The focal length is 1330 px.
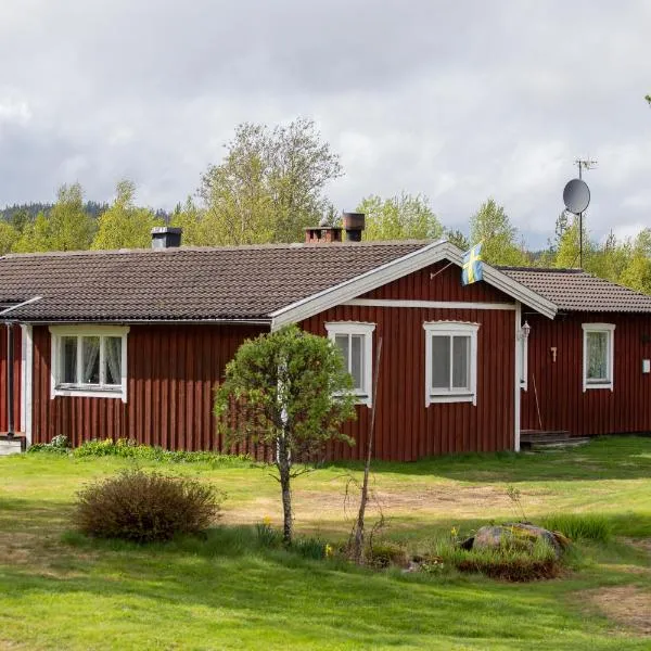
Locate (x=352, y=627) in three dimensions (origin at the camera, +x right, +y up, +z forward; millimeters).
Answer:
(199, -2262, 9977)

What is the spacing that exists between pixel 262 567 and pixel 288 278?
1125 cm

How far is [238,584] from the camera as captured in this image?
11297mm

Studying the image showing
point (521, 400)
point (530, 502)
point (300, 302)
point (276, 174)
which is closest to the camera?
point (530, 502)

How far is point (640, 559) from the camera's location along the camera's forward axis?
13.5 m

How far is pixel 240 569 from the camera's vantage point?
1188 cm

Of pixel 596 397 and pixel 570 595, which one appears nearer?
pixel 570 595

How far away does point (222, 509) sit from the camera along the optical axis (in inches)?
635

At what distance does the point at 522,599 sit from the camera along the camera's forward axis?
1138 cm

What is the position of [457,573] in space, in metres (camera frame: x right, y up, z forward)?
(1.21, -2.28, 12.27)

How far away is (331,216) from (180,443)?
38027 mm

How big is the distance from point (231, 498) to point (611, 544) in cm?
544

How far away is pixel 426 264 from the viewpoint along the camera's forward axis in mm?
23078

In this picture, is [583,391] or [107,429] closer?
[107,429]

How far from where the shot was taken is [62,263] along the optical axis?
90.5 ft

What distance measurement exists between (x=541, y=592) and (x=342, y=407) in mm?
2699

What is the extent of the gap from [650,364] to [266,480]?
522 inches

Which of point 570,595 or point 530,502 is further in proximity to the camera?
point 530,502

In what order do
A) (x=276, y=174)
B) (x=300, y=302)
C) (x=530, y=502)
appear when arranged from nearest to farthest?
(x=530, y=502), (x=300, y=302), (x=276, y=174)

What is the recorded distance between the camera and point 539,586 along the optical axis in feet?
39.5

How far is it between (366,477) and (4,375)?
42.2 ft

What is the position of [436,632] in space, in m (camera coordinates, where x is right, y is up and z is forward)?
(0.84, -2.31, 10.05)

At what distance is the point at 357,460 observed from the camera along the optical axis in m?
22.0
